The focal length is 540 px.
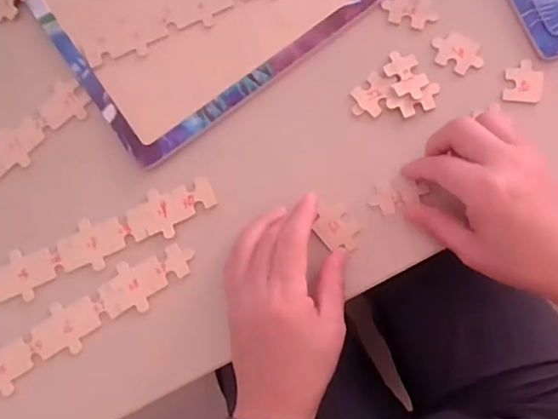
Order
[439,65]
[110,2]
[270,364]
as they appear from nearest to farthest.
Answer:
[270,364] < [439,65] < [110,2]

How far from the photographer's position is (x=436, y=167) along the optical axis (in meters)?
0.334

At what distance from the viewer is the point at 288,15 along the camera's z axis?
40.6 cm

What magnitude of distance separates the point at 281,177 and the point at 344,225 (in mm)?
56

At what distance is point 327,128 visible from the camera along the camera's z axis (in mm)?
387

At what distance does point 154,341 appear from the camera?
0.386 m

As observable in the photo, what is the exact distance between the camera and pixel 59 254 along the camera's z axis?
40.9 centimetres

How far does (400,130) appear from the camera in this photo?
37.8cm

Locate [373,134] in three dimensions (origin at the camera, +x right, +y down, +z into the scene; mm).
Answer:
(69, -54, 381)

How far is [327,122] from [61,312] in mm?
231

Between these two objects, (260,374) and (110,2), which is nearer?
(260,374)

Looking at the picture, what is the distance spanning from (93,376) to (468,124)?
306 mm

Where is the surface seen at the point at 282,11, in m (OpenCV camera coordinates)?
(0.005, -0.147, 0.408)

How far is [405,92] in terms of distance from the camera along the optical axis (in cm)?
37.7

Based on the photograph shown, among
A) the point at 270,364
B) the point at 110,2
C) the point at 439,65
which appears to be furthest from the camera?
the point at 110,2

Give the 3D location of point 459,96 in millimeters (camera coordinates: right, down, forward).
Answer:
(130, -80, 375)

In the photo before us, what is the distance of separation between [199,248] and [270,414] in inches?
4.97

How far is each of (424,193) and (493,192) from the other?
0.070 metres

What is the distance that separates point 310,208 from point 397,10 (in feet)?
0.555

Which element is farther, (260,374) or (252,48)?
(252,48)

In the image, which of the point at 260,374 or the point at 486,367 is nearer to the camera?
the point at 260,374

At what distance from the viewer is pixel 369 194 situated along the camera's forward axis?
1.226ft

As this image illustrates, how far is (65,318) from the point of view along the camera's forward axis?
15.55 inches
